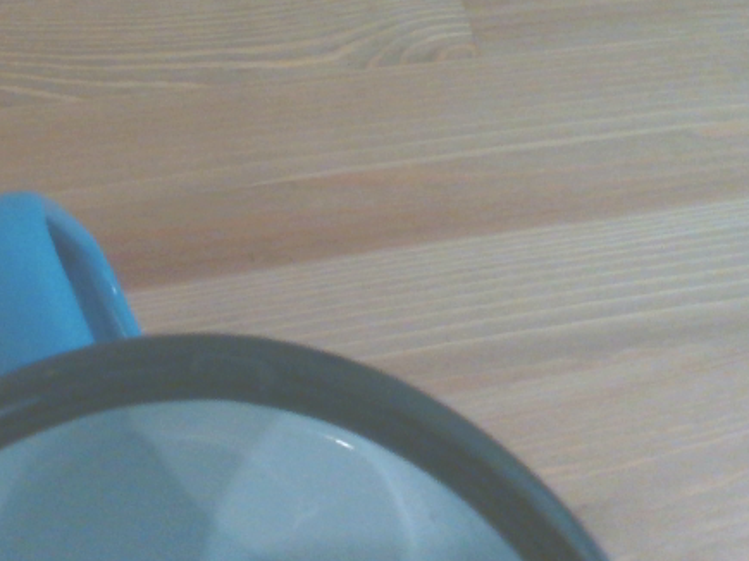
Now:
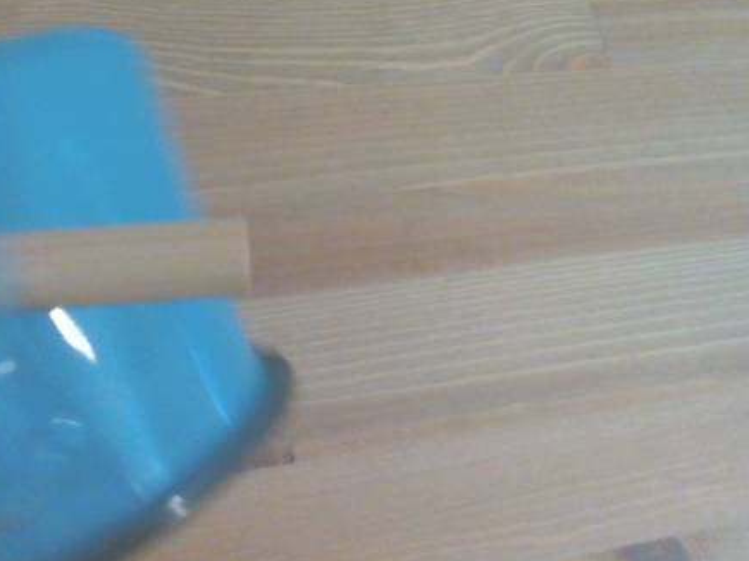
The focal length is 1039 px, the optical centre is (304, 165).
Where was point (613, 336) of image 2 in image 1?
[470, 320]
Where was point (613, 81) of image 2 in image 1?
[482, 70]
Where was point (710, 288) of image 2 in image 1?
[574, 269]
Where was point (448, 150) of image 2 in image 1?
[308, 144]
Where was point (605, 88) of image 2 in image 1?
[473, 77]
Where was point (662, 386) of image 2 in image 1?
[518, 367]
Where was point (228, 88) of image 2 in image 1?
[87, 94]
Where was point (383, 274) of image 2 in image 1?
[235, 267]
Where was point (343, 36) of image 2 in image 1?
[206, 39]
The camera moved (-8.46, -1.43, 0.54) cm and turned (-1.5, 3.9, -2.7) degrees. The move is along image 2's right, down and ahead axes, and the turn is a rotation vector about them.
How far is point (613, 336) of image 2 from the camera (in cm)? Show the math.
Match in image 1: (470, 320)
Lens distortion: small
Corrected for the turn = (470, 320) rotated by (1.5, -3.9, 2.7) degrees = (391, 297)
Disparity in x = 391 - 613 = -222 px
Pixels from centre = 391 - 304 = 87 px
Depth = (focal length · move right - pixels from centre · move ahead) / disparity = (1039 · (-8.46) - 87 · 0.54) / (-222) = (-8789.94 - 46.98) / (-222) = -8836.92 / (-222) = 39.8 cm
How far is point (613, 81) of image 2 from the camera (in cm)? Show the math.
Match in image 1: (482, 70)
Lens distortion: small
Corrected for the turn = (482, 70) rotated by (1.5, -3.9, 2.7) degrees = (415, 50)
Disparity in x = 415 - 613 = -198 px
Pixels from centre = 415 - 304 = 111 px
Depth = (focal length · move right - pixels from centre · move ahead) / disparity = (1039 · (-8.46) - 111 · 0.54) / (-198) = (-8789.94 - 59.94) / (-198) = -8849.88 / (-198) = 44.7 cm
